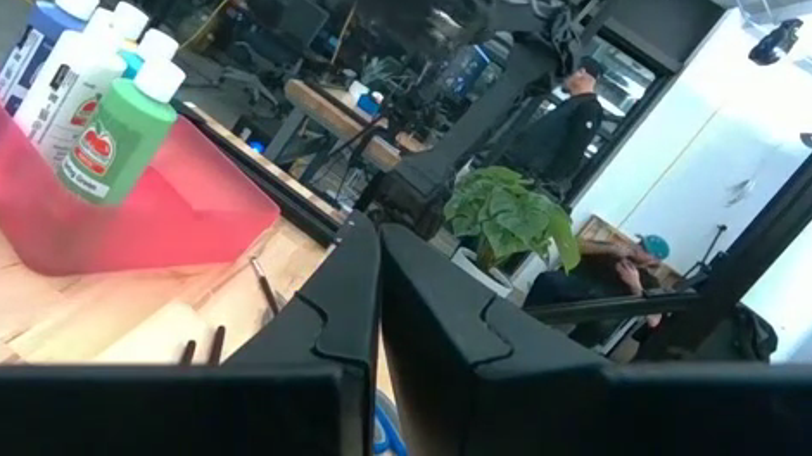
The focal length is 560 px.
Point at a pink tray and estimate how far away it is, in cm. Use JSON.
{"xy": [194, 215], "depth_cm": 45.9}
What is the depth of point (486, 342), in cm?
6.2
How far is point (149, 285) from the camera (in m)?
0.447
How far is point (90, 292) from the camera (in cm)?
39.7
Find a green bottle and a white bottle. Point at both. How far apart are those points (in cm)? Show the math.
Green bottle: pixel (125, 133), depth ≈ 36.8 cm
White bottle: pixel (78, 73), depth ≈ 38.9 cm
Offset in the image plane ≈ 5.9 cm
Depth offset = 38.9 − 36.8 = 2.1 cm
Straight-line distance = √(offset in the image plane² + depth offset²) = √(5.9² + 2.1²) = 6.3 cm
